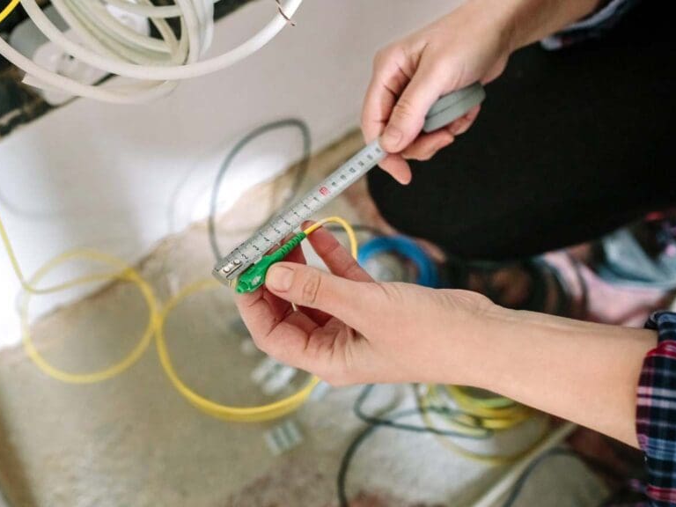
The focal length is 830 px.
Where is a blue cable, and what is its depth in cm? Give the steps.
Pixel: (404, 252)
Endpoints: (369, 241), (438, 275)
Size in the image = √((438 − 369)² + (275 − 241)²) = 77 px
True size ≈ 8.7 cm
Distance = focal length × true size / size in the image = 830 × 8.7 / 77 = 93.8 cm
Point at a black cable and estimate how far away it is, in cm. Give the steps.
Pixel: (238, 149)
Endpoints: (209, 243), (304, 121)
Size in the image = √((304 − 209)² + (243 − 121)²) = 155 px
True size ≈ 17.0 cm
Distance = focal length × true size / size in the image = 830 × 17.0 / 155 = 91.0 cm
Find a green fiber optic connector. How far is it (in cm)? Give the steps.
Pixel: (264, 265)
Endpoints: (237, 291), (304, 232)
Size in the image = √((304 − 237)² + (291 − 232)²) = 89 px
True size ≈ 6.5 cm
Distance = focal length × true size / size in the image = 830 × 6.5 / 89 = 60.6 cm
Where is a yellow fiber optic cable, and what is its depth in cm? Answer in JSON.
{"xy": [96, 278], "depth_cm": 90.4}
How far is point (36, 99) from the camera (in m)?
0.66
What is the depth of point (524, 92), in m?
0.78
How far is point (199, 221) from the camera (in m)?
0.95
